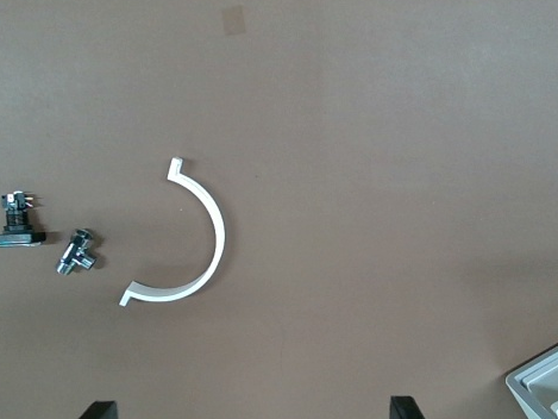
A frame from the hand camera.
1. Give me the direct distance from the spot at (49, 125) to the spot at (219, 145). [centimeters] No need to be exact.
20 centimeters.
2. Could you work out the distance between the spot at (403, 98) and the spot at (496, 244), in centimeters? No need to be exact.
22 centimeters.
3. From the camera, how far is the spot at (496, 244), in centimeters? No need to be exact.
57 centimeters.
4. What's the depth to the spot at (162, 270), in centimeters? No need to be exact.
58 centimeters.
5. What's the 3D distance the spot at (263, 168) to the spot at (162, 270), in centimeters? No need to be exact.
18 centimeters.
